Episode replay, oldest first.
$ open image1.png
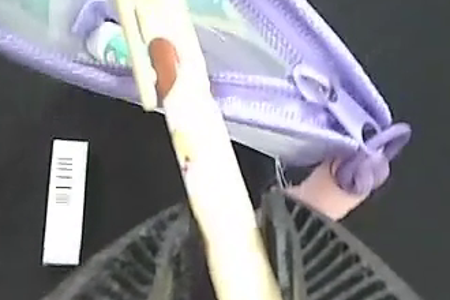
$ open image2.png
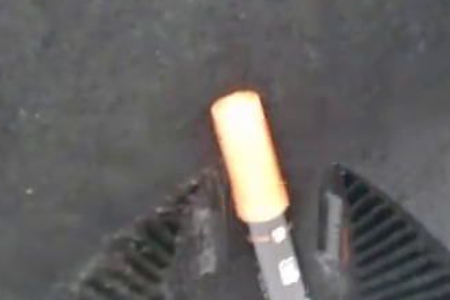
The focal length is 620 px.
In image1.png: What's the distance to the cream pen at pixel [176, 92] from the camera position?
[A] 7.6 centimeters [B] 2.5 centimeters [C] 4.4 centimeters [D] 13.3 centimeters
[D] 13.3 centimeters
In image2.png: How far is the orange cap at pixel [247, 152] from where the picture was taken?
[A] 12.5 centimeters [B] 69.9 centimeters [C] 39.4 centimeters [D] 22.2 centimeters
[A] 12.5 centimeters
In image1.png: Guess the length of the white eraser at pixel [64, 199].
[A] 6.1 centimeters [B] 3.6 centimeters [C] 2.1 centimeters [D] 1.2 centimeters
[A] 6.1 centimeters
